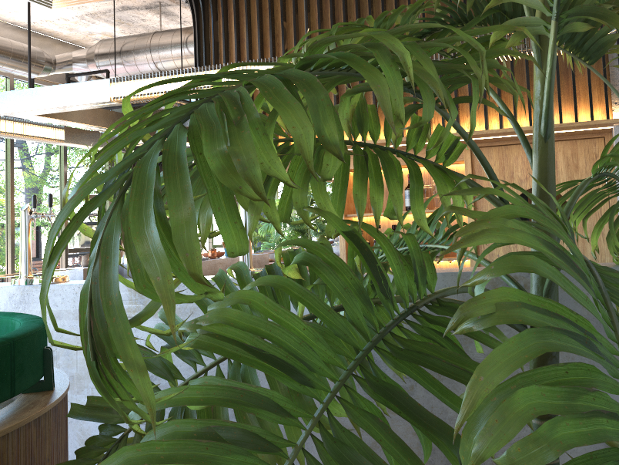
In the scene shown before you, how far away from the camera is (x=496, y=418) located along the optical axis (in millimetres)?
812

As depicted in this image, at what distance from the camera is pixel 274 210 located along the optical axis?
1.70 metres

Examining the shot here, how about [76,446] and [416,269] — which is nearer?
[416,269]

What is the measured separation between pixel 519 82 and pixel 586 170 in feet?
2.85

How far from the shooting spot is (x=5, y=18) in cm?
949

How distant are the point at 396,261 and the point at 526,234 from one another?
62cm

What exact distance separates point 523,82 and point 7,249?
7718 mm

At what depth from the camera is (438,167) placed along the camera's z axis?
1.81m

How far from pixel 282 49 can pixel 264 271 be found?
347 cm

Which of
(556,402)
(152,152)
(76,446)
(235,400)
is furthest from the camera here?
(76,446)

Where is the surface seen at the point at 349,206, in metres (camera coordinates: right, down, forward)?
(0.33, -0.22, 5.67)

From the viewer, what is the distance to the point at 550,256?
100 centimetres

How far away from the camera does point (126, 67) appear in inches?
351

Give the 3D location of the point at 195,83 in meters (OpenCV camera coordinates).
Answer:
(-0.20, -0.26, 1.21)

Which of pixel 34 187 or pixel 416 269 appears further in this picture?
pixel 34 187

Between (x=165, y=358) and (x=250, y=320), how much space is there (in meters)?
0.84

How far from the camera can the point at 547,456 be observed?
2.52ft

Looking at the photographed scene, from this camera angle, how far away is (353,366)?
139cm

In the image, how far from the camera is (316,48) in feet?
3.82

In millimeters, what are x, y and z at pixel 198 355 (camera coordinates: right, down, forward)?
(-291, 325, 1916)

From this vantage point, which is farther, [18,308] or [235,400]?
[18,308]

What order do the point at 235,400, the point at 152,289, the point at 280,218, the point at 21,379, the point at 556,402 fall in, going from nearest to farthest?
the point at 556,402, the point at 152,289, the point at 235,400, the point at 280,218, the point at 21,379

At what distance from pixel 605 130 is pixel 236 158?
4341mm
